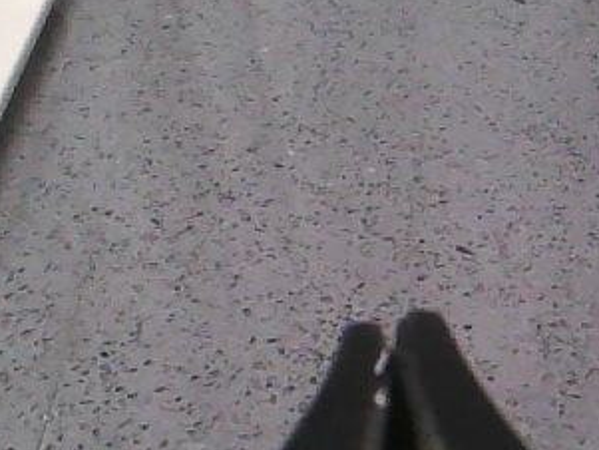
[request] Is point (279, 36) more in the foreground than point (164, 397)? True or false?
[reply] False.
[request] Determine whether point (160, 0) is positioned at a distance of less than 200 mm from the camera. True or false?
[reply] False.
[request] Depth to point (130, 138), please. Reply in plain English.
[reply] Point (130, 138) has a depth from the camera of 381 mm.
